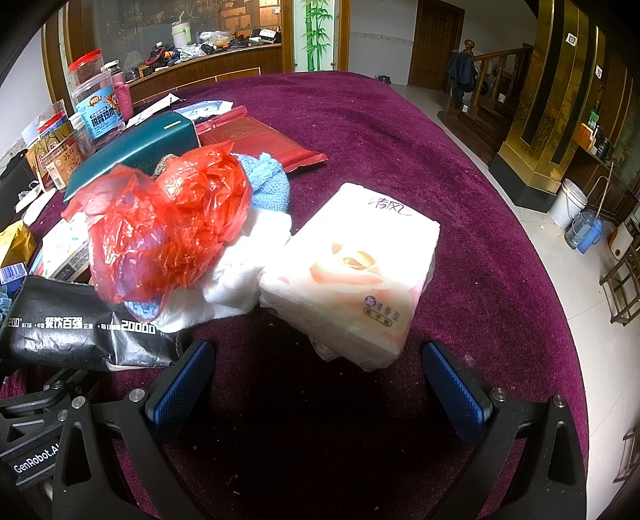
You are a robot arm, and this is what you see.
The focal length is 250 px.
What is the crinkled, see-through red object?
a plastic bag
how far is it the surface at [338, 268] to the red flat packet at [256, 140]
6.7 in.
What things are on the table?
tissue pack, plastic bags, jars, packets, a dark green box
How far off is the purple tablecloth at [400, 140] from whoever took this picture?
9.4 in.
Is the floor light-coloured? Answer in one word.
Yes
